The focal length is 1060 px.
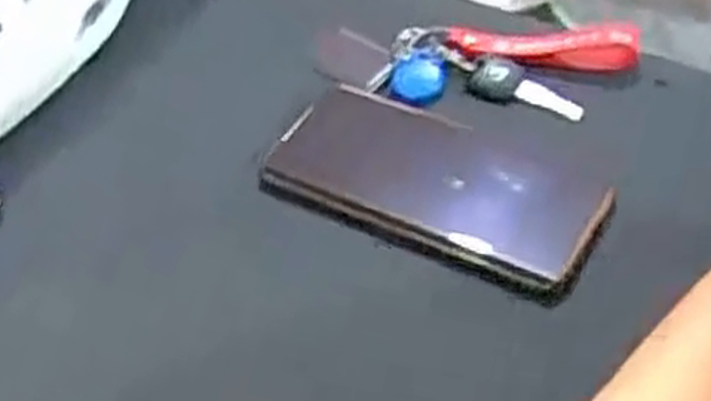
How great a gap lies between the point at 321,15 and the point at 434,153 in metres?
0.126

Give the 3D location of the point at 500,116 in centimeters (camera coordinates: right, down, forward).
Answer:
(7.5, -4.3, 54.0)

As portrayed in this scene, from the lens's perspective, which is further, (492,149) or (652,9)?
(652,9)

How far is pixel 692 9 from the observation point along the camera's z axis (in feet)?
6.272

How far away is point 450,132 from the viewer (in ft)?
1.763

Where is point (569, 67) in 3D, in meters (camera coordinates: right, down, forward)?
(0.115, -0.071, 0.563)

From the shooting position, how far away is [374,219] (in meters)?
0.499

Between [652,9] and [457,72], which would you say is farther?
[652,9]

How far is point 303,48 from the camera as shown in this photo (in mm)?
602

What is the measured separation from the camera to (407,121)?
1.762 ft

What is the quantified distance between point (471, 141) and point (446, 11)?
0.115 metres

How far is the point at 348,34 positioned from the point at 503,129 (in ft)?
0.341

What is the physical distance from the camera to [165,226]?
1.680 feet

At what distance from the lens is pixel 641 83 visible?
1.783ft

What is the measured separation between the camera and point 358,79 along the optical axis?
1.934 feet

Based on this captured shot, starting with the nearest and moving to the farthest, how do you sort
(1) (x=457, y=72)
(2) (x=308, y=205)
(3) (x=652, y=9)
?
(2) (x=308, y=205)
(1) (x=457, y=72)
(3) (x=652, y=9)

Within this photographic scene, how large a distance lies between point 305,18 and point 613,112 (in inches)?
7.39

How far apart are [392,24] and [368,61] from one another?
4.7cm

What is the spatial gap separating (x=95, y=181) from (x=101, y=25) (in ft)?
0.324

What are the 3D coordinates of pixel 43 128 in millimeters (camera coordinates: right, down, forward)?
(-157, -36, 552)

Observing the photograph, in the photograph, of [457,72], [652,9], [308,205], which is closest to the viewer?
[308,205]

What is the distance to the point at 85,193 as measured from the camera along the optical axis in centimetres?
52.8

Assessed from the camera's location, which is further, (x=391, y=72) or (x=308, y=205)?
(x=391, y=72)
